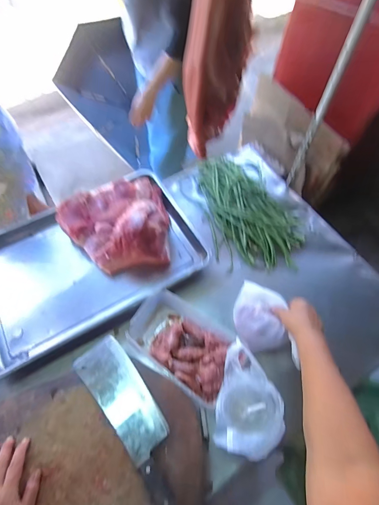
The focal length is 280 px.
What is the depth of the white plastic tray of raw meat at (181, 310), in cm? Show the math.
Endpoints: (125, 335), (215, 401)
Physical size ≈ 26.2 cm
Apparent size = sqrt((215 - 125)^2 + (401 - 335)^2) = 112 px
Depth = focal length * physical size / apparent size = 280 * 26.2 / 112 = 65.5 cm
